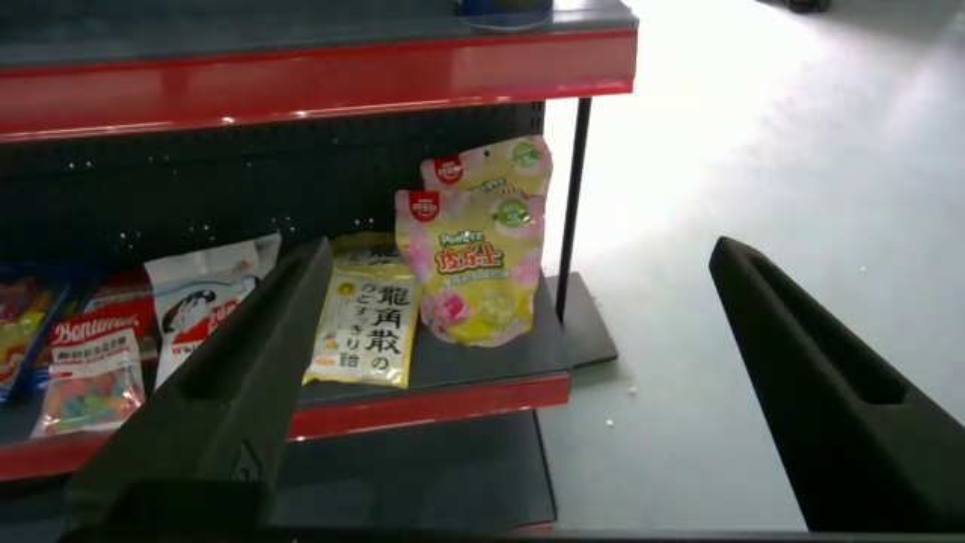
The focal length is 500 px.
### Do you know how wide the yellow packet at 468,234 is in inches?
Close to 6.1 in.

